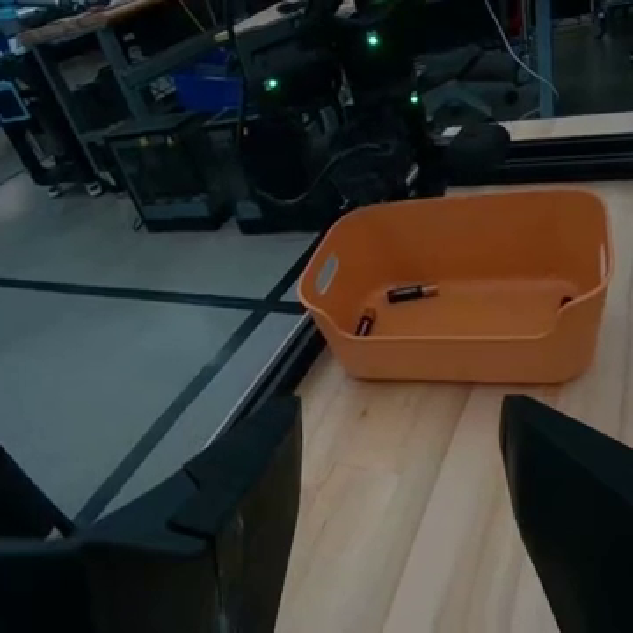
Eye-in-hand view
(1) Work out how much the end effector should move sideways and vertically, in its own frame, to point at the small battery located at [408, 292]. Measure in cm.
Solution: right: 4.2 cm, then down: 8.6 cm
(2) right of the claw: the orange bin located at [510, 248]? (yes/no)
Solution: yes
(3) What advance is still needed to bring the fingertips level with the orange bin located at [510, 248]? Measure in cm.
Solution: 32.8 cm
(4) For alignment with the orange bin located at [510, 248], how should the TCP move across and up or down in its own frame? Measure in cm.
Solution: right: 11.4 cm, then down: 4.0 cm
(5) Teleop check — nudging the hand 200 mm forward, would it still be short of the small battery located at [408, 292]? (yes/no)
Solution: yes
